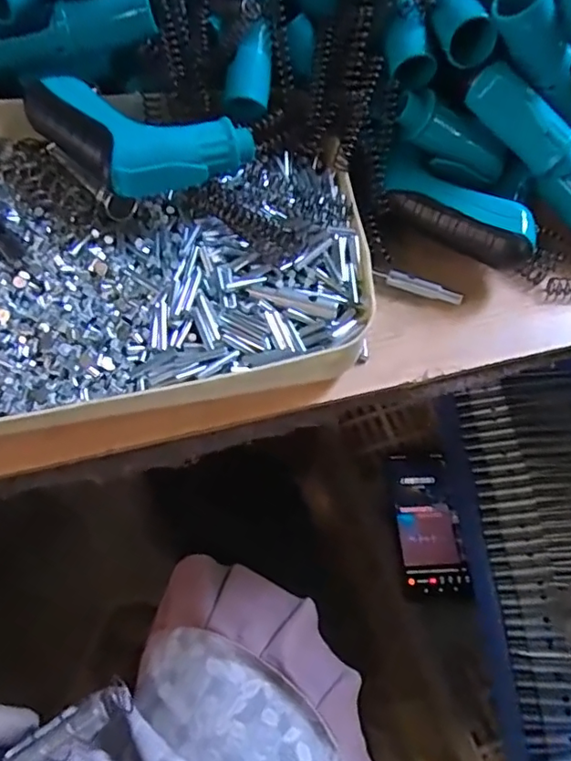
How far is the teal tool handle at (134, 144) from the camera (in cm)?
34.0
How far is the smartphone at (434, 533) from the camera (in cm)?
61.2
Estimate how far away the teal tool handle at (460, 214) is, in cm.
36.8
